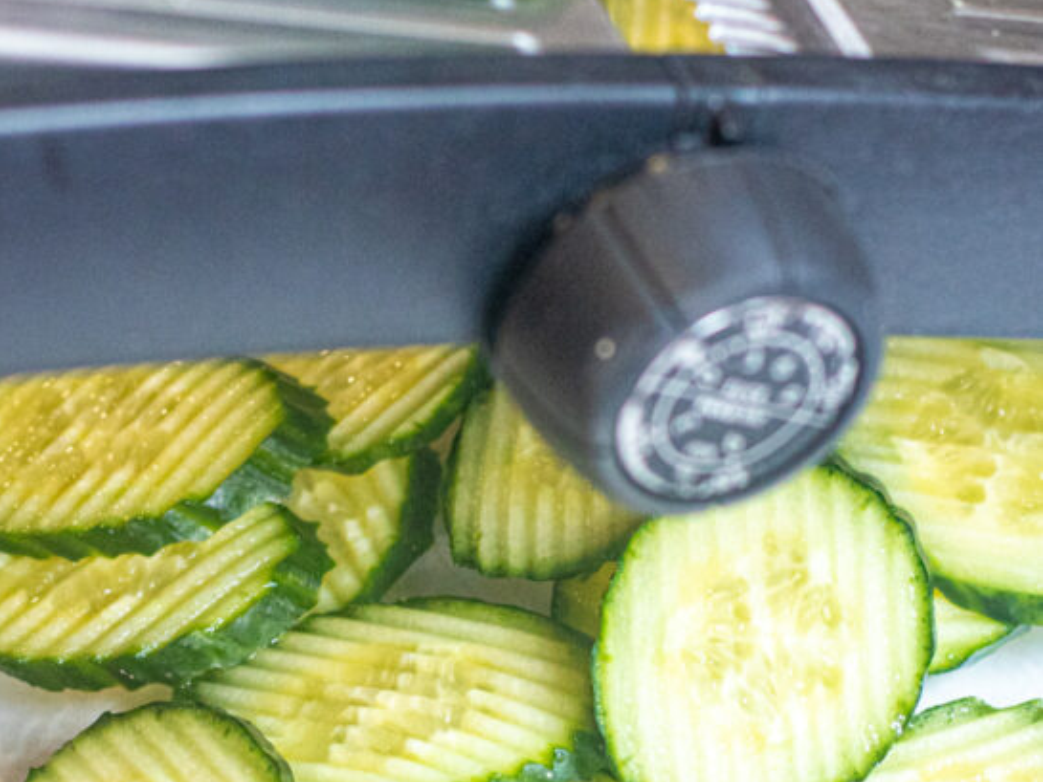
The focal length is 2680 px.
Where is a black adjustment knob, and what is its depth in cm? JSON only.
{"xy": [695, 327], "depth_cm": 24.0}
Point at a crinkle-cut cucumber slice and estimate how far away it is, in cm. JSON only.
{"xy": [100, 454], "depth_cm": 32.2}
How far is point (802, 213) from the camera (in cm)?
24.3
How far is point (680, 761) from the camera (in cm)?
31.3
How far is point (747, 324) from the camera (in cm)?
24.2
